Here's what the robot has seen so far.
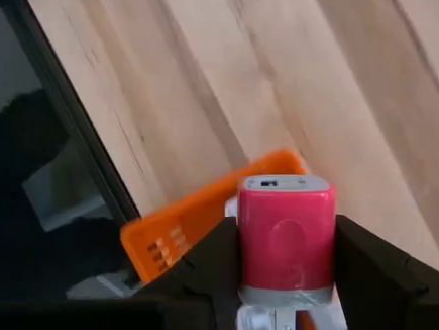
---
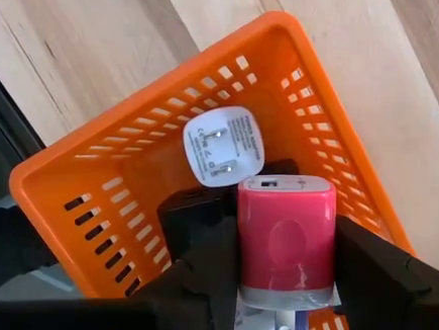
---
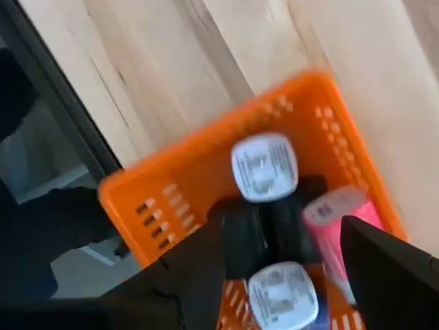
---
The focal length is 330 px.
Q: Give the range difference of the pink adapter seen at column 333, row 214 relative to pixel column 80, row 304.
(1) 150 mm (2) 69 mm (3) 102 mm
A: (3) 102 mm
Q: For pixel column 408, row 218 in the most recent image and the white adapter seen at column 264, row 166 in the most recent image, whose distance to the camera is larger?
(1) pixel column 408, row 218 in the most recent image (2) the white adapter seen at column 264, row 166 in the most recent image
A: (1) pixel column 408, row 218 in the most recent image
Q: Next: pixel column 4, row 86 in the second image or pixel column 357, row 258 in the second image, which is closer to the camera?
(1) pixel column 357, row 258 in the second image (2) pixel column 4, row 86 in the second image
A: (1) pixel column 357, row 258 in the second image
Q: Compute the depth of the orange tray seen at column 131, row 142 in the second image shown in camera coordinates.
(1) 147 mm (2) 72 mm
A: (1) 147 mm
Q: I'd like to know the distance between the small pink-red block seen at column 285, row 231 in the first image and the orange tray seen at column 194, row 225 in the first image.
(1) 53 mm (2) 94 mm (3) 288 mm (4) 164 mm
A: (4) 164 mm
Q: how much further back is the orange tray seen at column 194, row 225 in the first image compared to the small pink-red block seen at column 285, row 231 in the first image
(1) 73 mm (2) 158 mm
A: (2) 158 mm
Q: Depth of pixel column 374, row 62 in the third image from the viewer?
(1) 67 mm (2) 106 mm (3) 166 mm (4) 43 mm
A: (3) 166 mm
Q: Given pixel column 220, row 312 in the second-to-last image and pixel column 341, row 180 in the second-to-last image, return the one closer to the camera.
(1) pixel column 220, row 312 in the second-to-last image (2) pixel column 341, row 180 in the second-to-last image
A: (1) pixel column 220, row 312 in the second-to-last image
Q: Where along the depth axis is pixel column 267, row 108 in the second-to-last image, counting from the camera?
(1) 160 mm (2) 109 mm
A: (1) 160 mm
